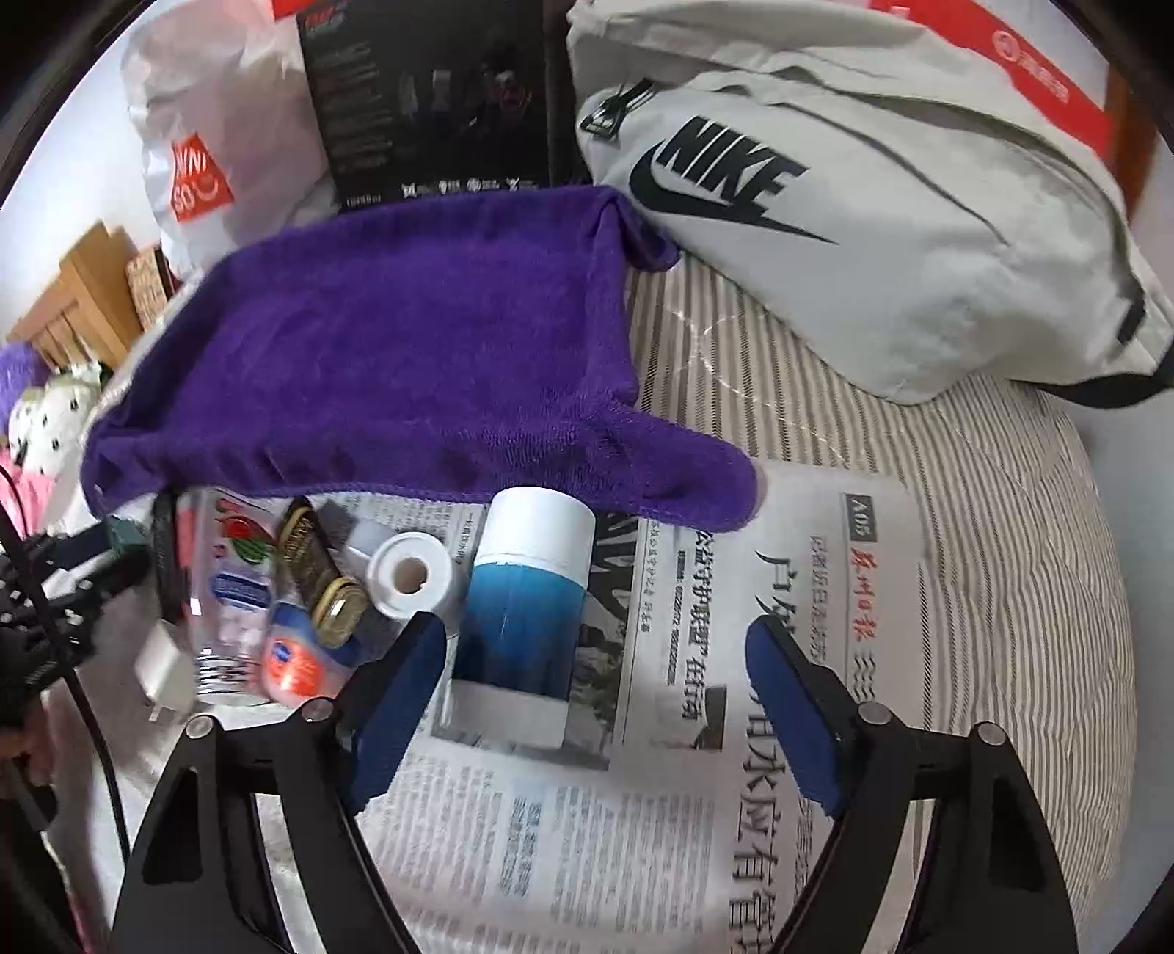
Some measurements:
Should I advise someone starting from the white tape roll at [409, 571] to search to the left in the image for the newspaper at [666, 829]? Format: JSON
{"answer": "no"}
If the newspaper at [666, 829] should be pushed toward the white tape roll at [409, 571], do the fingers go on its left or right side in the camera image? Format: JSON
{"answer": "right"}
